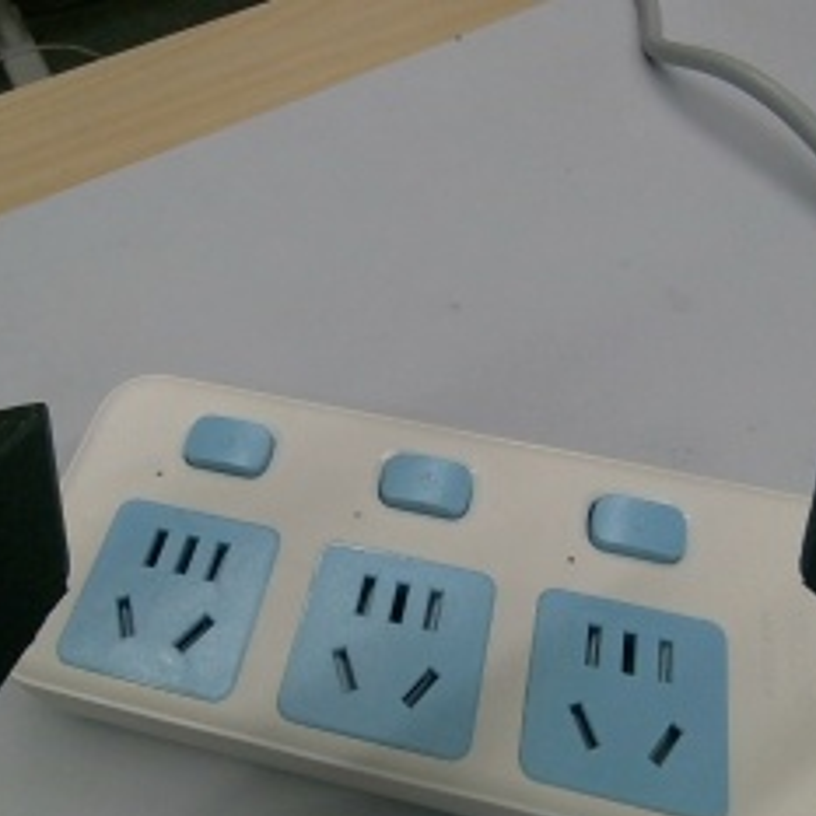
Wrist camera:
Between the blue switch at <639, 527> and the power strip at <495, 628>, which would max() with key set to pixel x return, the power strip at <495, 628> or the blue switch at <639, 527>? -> the blue switch
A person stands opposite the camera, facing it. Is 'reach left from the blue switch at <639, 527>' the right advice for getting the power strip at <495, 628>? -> no
